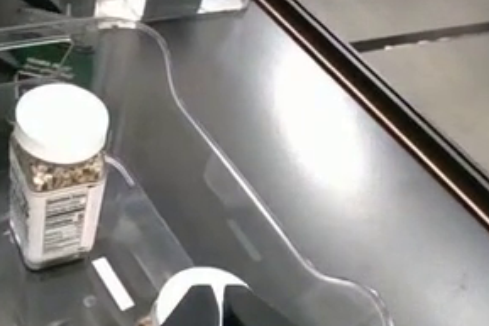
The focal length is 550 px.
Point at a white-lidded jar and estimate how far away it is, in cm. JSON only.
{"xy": [61, 114], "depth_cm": 27.3}
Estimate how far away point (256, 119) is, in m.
0.49
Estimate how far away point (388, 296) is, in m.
0.39
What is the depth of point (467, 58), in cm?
249.1
